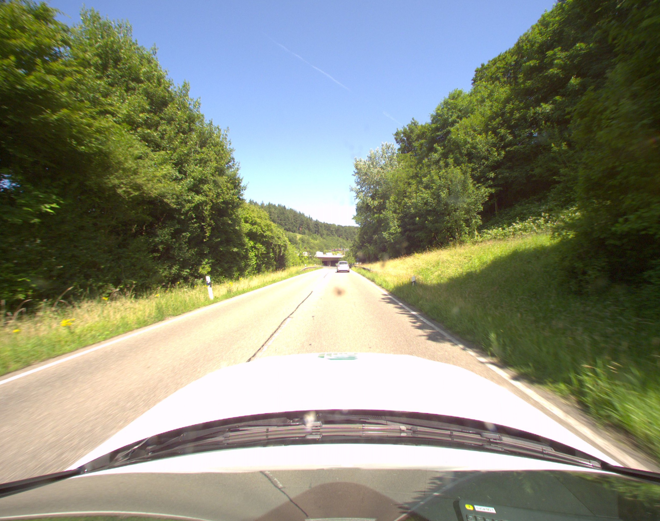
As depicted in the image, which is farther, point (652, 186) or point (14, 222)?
point (14, 222)

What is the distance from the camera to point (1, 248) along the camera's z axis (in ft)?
17.3

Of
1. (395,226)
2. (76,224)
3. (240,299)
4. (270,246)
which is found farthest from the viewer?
(395,226)

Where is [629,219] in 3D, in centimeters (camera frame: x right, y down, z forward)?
(572, -76, 479)

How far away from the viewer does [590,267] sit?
18.3 ft

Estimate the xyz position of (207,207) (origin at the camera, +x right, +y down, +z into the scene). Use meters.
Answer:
(-5.98, -2.38, 11.62)

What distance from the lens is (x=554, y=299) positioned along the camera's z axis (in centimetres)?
609

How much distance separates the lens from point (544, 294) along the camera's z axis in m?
6.64

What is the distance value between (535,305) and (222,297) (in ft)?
35.6

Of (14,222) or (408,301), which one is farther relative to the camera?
(408,301)

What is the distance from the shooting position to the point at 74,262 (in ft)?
23.3

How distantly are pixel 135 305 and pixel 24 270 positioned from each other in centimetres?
230

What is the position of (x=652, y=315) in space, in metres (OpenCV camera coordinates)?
(5.72, 1.00, 4.44)

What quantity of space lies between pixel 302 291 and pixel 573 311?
996 centimetres

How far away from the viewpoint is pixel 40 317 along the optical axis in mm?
5855

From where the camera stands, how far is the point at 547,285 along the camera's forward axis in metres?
6.94

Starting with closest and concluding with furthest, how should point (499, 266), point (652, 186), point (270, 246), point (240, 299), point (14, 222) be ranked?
point (652, 186), point (14, 222), point (499, 266), point (240, 299), point (270, 246)

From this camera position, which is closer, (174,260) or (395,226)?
(174,260)

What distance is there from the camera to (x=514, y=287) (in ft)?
25.8

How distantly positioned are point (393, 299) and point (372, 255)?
132 ft

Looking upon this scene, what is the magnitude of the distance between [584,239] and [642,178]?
1628 millimetres

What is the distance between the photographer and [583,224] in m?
6.12

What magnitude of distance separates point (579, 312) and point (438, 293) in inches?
115
